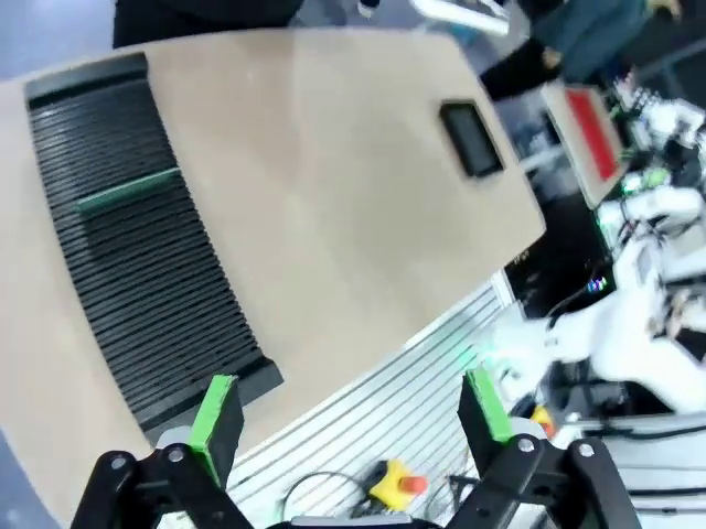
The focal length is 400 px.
more remote of the spot at pixel column 356, row 510 and the spot at pixel column 456, row 149 - The spot at pixel column 456, row 149.
distance camera to the spot at pixel column 630, row 239 - 183.6 cm.
the spot at pixel column 186, row 444 observed depth - 9.9 cm.
the spot at pixel column 234, row 126 observed depth - 54.3 cm.
estimated depth of the spot at pixel column 305, row 47 - 65.1 cm.
the spot at pixel column 40, row 211 z distance from camera - 35.9 cm.
